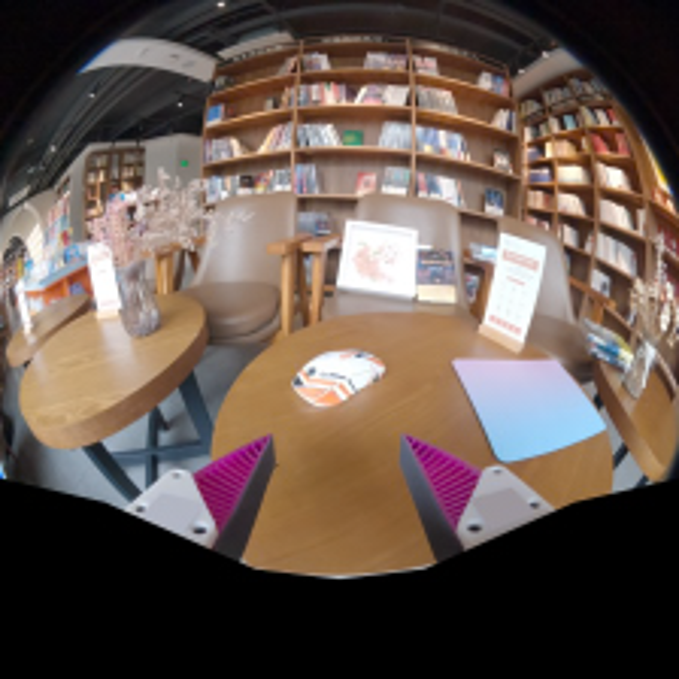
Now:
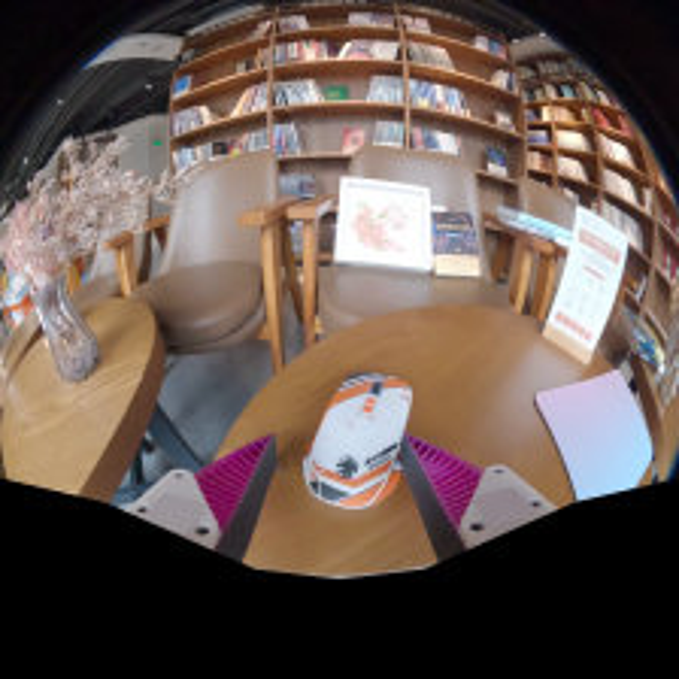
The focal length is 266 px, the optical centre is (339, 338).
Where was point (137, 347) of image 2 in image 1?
[191, 321]
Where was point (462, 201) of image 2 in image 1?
[445, 240]
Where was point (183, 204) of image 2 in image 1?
[216, 230]
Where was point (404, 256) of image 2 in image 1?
[393, 285]
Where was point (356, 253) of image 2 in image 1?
[354, 281]
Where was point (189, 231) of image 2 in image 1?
[221, 254]
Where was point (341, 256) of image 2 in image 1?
[342, 283]
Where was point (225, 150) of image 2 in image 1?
[252, 183]
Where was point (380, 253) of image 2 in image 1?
[374, 282]
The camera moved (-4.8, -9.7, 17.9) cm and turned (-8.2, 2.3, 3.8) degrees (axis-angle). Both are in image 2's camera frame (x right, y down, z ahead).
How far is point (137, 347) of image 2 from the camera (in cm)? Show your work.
Same point in image 1: (191, 321)
Lens distortion: too large to triangulate
Estimated depth ≈ 29.3 cm
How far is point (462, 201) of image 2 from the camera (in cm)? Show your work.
Same point in image 1: (445, 240)
Lens distortion: too large to triangulate
Estimated depth ≈ 72.8 cm
